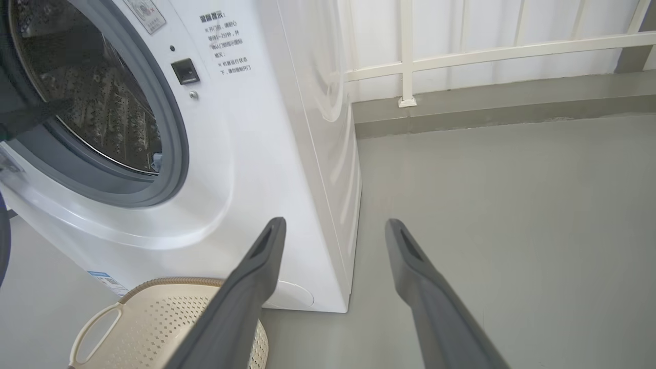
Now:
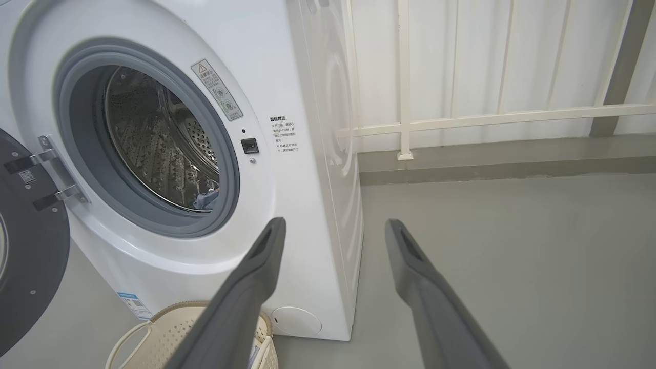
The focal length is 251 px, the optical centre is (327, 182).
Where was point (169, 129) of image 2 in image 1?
[123, 78]
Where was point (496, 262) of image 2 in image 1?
[512, 216]
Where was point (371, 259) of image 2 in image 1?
[371, 219]
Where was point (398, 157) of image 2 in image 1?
[400, 103]
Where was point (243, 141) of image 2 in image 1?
[174, 66]
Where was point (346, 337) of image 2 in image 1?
[342, 309]
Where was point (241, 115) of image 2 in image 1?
[163, 22]
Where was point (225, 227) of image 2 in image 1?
[181, 191]
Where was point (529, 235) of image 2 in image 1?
[549, 185]
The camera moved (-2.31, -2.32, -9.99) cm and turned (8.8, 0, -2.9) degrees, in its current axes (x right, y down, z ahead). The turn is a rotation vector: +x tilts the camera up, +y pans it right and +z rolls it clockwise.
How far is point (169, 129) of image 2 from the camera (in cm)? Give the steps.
In image 1: (123, 78)
Lens distortion: too large to triangulate
Depth ≈ 71.9 cm
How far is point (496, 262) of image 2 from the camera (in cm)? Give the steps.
In image 1: (512, 216)
Lens distortion: small
Without the rotation = (512, 216) rotated by (-8.8, 0, 2.9) degrees = (516, 266)
Parallax in x = 516 - 496 = 20 px
Pixels from centre = 516 - 327 = 189 px
Depth = (focal length · move right - pixels from centre · move ahead) / parallax = (251 · (-2.31) - 189 · (-9.99)) / 20 = (-579.81 - (-1888.11)) / 20 = 1308.3 / 20 = 65.4 cm
